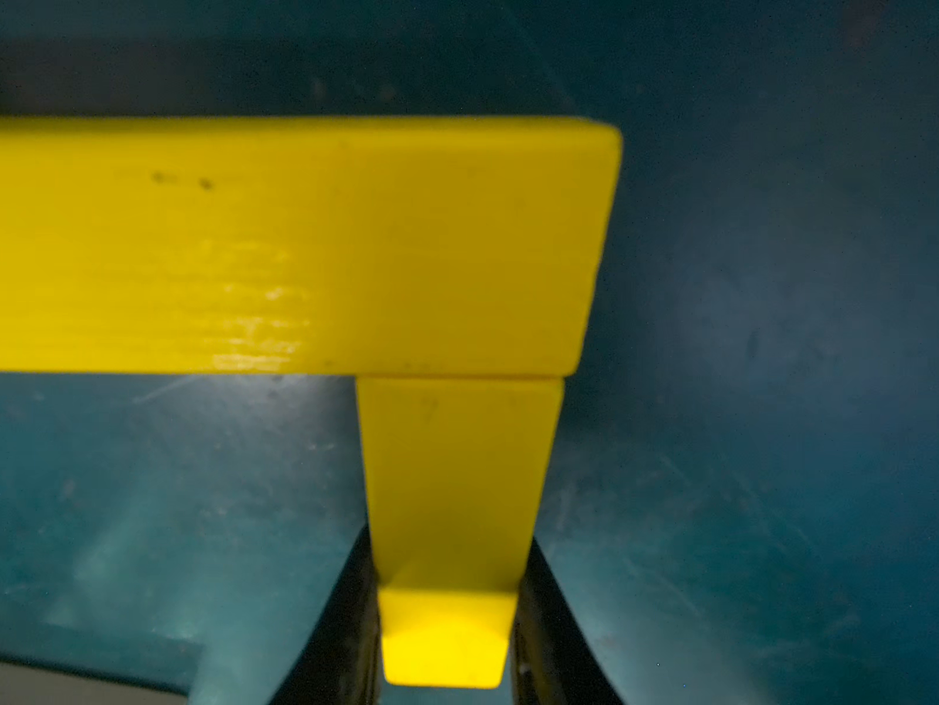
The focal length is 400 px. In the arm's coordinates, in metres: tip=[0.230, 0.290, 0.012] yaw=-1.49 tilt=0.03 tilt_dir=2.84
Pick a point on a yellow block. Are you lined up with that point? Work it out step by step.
Yellow block: pixel (458, 439)
Where the gripper would land: (429, 568)
Gap right in the picture ≈ 0.004 m
Gap up in the picture ≈ 0.048 m
Picture right, in the arm's axes = (cos(yaw), sin(yaw)) = (cos(-1.49), sin(-1.49)) = (0.081, -0.997)
Picture up, in the arm's axes = (-sin(yaw), cos(yaw)) = (0.997, 0.081)
Move = gap right × picture right + gap up × picture up = 0.004 × (0.081, -0.997) + 0.048 × (0.997, 0.081) = (0.048, 0.000) m
Target = tip + move = (0.230, 0.290) + (0.048, 0.000) = (0.278, 0.290) m
Length of the move = √(0.048² + 0.000²) = 0.048 m
Lined up (within 0.02 m)? 0.048 ≥ 0.02, so no
